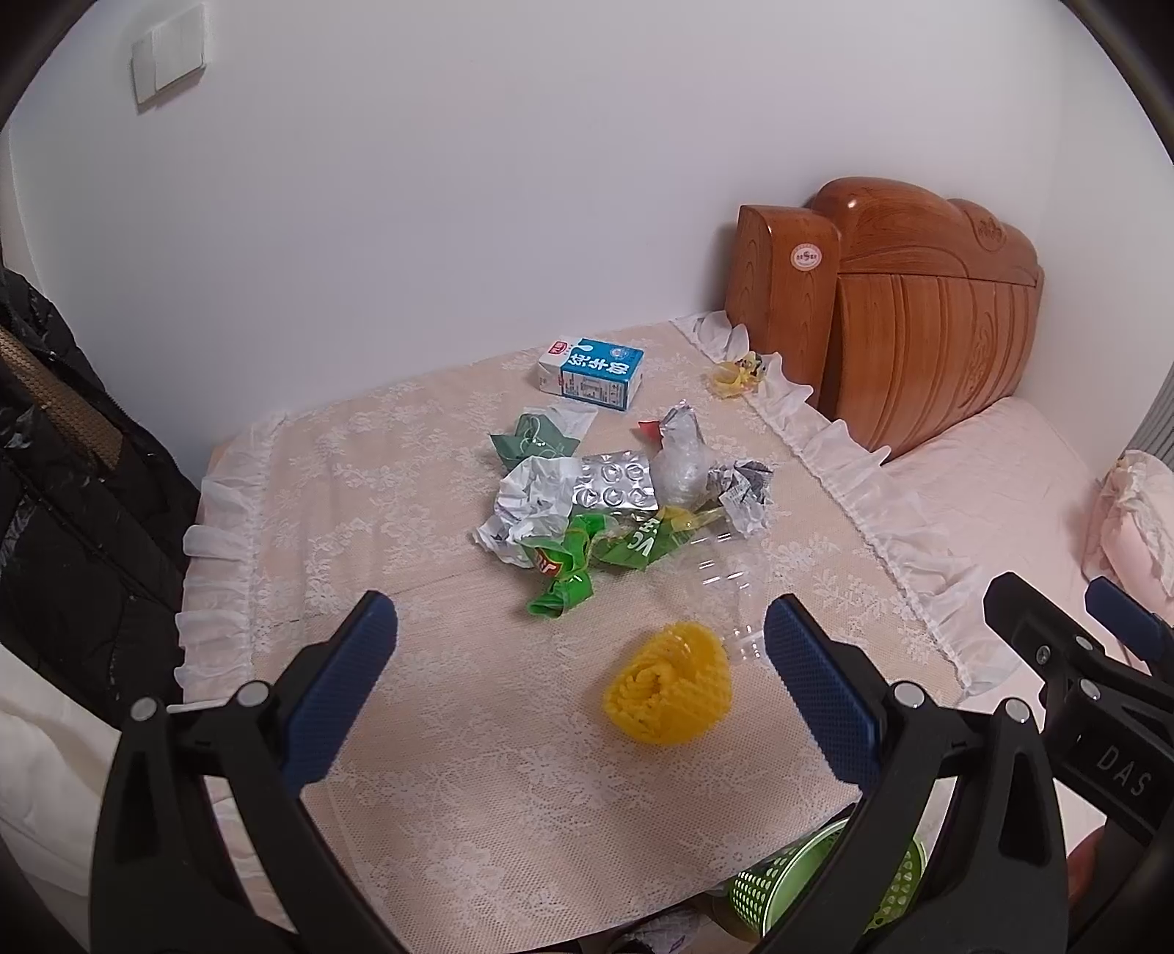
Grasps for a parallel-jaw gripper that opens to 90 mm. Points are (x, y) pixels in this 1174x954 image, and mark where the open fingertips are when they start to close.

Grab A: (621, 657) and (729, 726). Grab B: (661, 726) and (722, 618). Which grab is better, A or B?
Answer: A

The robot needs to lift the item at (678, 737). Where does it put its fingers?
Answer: [[617, 658], [733, 724]]

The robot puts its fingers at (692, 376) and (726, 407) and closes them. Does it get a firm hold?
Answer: No

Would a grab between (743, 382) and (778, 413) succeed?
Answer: No

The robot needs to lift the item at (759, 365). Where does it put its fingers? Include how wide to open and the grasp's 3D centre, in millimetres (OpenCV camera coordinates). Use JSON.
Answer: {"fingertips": [[710, 363], [753, 400]], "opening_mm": 81, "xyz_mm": [180, -114, 505]}

